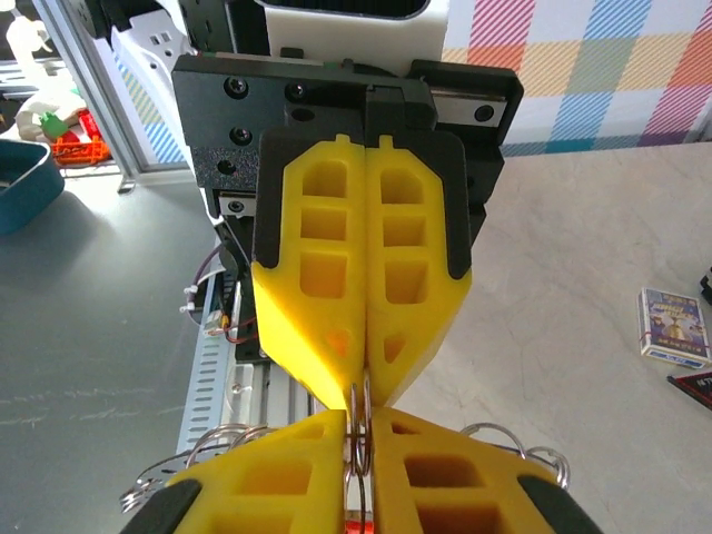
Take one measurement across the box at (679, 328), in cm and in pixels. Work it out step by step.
Physical span ≈ 6.6 cm
Endpoints: (640, 328), (704, 328)
Apparent span = 704 − 640 = 64 px
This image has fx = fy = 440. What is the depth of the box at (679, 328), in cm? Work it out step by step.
Depth = focal length × physical span / apparent span = 440 × 6.6 / 64 = 45.4 cm
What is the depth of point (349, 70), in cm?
12.1
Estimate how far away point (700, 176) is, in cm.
68.2
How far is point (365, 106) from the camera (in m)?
0.11
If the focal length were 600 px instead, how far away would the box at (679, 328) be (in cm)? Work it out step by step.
Depth = focal length × physical span / apparent span = 600 × 6.6 / 64 = 61.9 cm
